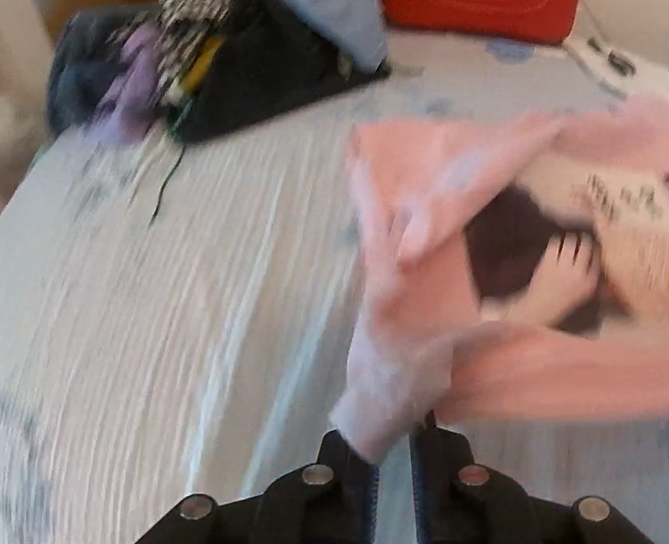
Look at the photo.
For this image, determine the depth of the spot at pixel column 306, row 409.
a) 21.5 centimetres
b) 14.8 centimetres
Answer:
a
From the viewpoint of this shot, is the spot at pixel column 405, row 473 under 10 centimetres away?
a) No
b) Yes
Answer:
a
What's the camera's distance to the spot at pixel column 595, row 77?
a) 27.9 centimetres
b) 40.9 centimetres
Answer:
b
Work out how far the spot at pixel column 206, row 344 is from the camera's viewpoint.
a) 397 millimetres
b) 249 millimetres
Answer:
b
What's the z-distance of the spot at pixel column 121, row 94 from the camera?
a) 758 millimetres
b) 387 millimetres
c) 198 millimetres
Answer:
b
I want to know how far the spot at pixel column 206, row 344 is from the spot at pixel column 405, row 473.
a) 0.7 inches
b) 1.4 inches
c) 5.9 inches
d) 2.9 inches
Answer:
c
